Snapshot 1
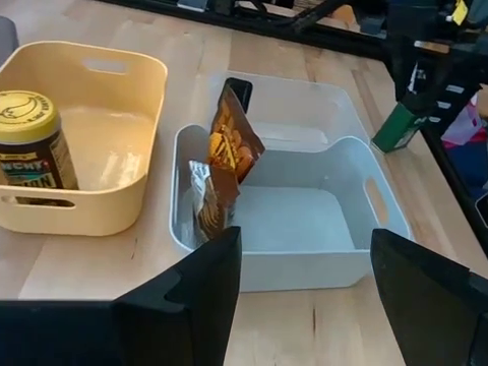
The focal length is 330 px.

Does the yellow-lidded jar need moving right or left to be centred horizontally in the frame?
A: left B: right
B
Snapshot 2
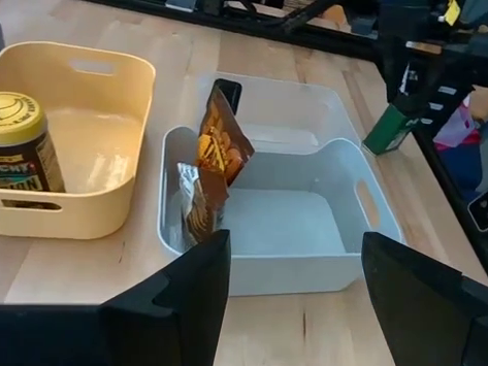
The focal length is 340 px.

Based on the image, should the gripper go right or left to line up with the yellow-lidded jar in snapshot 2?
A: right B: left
B
